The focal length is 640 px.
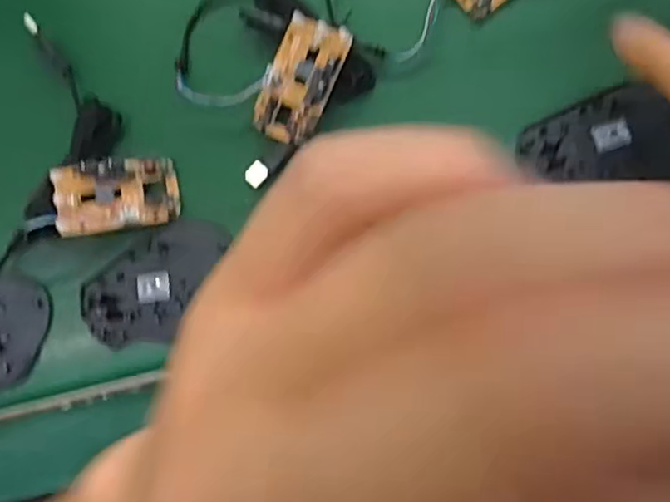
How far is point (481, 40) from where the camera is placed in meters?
0.441

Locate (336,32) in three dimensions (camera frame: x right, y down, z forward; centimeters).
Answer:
(0.2, -14.5, 42.4)

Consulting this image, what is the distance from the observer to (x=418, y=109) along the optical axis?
430 millimetres

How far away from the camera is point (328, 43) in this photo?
1.398ft

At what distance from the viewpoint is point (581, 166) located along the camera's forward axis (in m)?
0.414

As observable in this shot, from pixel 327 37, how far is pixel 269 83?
0.049 meters

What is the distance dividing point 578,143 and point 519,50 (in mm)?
76

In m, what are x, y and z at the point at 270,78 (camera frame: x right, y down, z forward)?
(-0.043, -0.117, 0.434)

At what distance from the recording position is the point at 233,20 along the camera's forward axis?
45.3 centimetres

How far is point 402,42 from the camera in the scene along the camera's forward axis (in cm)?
43.4

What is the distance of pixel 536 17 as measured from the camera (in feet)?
1.436

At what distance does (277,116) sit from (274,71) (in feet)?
0.102

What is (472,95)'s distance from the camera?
43.0 cm

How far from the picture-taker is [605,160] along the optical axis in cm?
41.5

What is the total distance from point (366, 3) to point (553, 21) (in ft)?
0.420

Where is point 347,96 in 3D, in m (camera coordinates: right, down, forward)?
(0.009, -0.105, 0.431)
